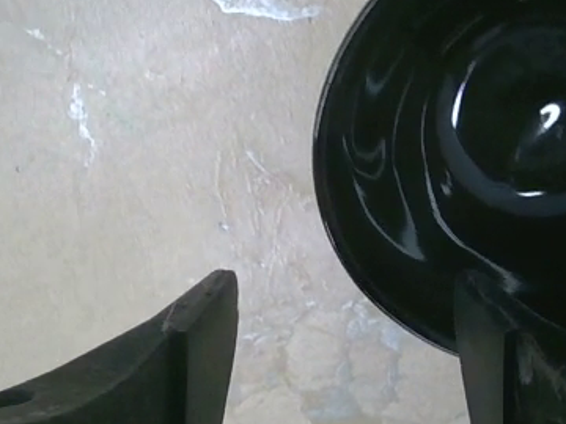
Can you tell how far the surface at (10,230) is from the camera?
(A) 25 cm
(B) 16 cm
(A)
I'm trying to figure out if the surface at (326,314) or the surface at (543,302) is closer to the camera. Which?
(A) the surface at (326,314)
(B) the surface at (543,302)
(B)
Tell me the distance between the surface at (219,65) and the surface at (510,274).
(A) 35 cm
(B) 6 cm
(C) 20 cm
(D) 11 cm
(D)
